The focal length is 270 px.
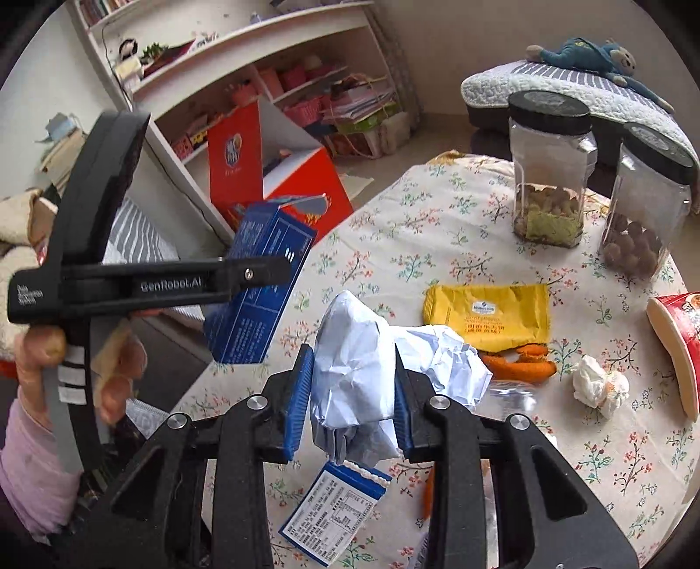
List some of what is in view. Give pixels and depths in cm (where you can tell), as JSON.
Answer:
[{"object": "tissue ball", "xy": [599, 385]}, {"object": "yellow wrapper", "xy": [487, 314], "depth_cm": 23.6}, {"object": "crumpled pale-blue paper wad", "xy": [363, 372], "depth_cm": 9.2}, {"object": "small blue-and-white packet", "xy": [336, 507], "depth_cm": 16.6}]

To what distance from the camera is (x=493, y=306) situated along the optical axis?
237 mm

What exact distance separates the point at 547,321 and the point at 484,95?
20.06 inches

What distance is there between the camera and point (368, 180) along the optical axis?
1.031 metres

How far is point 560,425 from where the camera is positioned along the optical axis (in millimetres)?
151

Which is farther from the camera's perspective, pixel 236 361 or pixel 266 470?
pixel 266 470

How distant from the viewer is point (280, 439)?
0.065 metres

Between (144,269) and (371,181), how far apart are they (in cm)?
103.8

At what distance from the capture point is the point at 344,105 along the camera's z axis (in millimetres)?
934

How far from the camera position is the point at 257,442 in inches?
2.47

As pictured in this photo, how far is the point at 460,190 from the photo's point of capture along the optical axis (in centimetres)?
36.7

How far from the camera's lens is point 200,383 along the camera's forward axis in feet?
1.077

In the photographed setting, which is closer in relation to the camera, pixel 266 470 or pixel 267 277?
pixel 267 277

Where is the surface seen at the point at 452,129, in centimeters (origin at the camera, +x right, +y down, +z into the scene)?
(49.4, -75.9, 108.1)

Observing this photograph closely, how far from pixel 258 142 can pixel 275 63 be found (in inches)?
30.12

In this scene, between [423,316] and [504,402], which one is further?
[423,316]

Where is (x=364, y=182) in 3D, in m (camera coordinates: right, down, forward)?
(0.058, -0.415, 1.030)

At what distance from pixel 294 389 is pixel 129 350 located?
10.6cm
